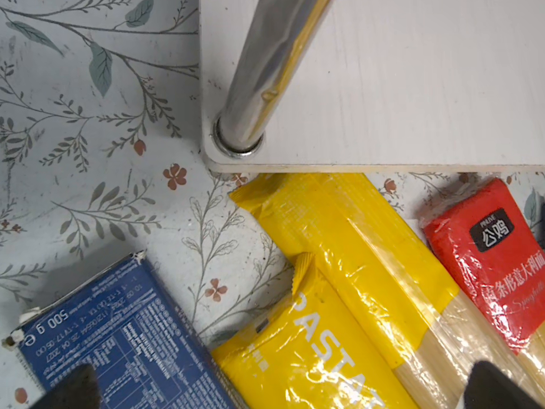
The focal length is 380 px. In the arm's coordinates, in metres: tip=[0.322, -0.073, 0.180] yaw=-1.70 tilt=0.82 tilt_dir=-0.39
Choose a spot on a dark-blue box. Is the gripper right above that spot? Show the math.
Dark-blue box: at (164, 390)
Spot straight below the gripper: (212, 335)
Offset right in the picture: about -0.028 m
Offset up in the picture: about -0.023 m
Picture right, in the arm's axes = (cos(yaw), sin(yaw)) = (cos(-1.70), sin(-1.70)) = (-0.129, -0.992)
Picture up, in the arm's axes = (-sin(yaw), cos(yaw)) = (0.992, -0.129)
Move = offset right * picture right + offset up * picture up = -0.028 * (-0.129, -0.992) + (-0.023) * (0.992, -0.129) = (-0.019, 0.031) m
Goal = tip + move = (0.322, -0.073) + (-0.019, 0.031) = (0.303, -0.042) m
Length of the move = sqrt((-0.019)^2 + 0.031^2) = 0.036 m
Lined up (within 0.02 m)? 0.036 >= 0.02, so no
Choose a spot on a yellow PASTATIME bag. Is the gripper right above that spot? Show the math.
Yellow PASTATIME bag: at (325, 390)
Spot straight below the gripper: (212, 335)
Offset right in the picture: about 0.068 m
Offset up in the picture: about -0.030 m
Picture right, in the arm's axes = (cos(yaw), sin(yaw)) = (cos(-1.70), sin(-1.70)) = (-0.129, -0.992)
Picture up, in the arm's axes = (-sin(yaw), cos(yaw)) = (0.992, -0.129)
Move = offset right * picture right + offset up * picture up = 0.068 * (-0.129, -0.992) + (-0.030) * (0.992, -0.129) = (-0.039, -0.064) m
Goal = tip + move = (0.322, -0.073) + (-0.039, -0.064) = (0.283, -0.137) m
Length of the move = sqrt((-0.039)^2 + (-0.064)^2) = 0.075 m
Lined up (within 0.02 m)? 0.075 >= 0.02, so no
